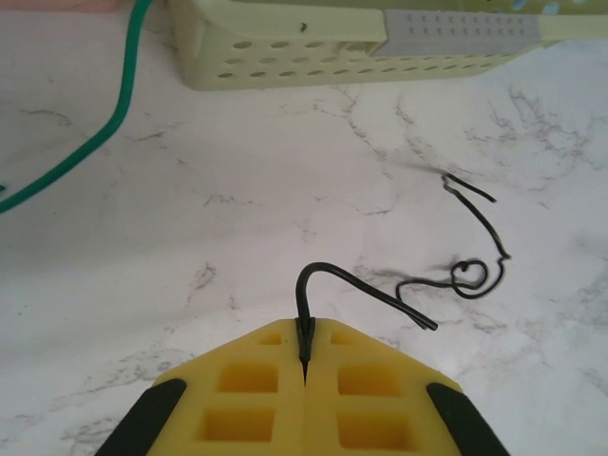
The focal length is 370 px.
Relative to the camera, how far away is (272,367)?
2.79 inches

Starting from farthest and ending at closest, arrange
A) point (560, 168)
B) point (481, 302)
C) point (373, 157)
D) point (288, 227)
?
1. point (560, 168)
2. point (481, 302)
3. point (373, 157)
4. point (288, 227)

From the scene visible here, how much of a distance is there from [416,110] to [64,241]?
0.205m

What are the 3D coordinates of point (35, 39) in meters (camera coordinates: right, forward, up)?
(-0.115, 0.158, 0.081)

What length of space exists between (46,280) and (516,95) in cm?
30.9

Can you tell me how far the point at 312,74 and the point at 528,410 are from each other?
0.865ft

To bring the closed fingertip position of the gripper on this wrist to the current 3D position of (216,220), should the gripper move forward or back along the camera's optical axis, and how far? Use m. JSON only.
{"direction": "forward", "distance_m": 0.087}

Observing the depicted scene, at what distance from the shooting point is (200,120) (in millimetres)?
182

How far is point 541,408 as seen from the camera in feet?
0.850

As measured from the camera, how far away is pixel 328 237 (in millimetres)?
204

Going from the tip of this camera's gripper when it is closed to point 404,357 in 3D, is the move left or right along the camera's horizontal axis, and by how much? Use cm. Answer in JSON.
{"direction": "right", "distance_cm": 1.9}

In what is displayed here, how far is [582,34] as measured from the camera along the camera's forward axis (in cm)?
16.7

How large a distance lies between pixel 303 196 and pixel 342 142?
0.040 meters

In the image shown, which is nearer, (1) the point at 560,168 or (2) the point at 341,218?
(2) the point at 341,218

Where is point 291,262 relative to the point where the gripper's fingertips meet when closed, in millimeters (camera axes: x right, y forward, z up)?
(-7, 100, 11)

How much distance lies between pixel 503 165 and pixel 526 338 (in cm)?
12.2

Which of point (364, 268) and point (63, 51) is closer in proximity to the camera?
point (63, 51)

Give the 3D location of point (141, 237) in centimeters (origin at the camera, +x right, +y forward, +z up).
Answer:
(-7.4, 16.9, -0.5)

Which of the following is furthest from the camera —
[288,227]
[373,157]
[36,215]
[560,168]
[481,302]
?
[560,168]

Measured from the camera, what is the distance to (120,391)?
0.163 m

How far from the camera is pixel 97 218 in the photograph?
0.163 m

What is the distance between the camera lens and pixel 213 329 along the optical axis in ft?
0.588

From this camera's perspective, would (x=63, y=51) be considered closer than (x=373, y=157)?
Yes

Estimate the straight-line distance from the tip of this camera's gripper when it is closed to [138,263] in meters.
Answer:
0.106

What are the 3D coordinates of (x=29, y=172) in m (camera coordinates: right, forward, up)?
(-0.115, 0.155, 0.023)

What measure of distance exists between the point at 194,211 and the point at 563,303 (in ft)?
0.893

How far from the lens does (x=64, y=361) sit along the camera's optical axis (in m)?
0.156
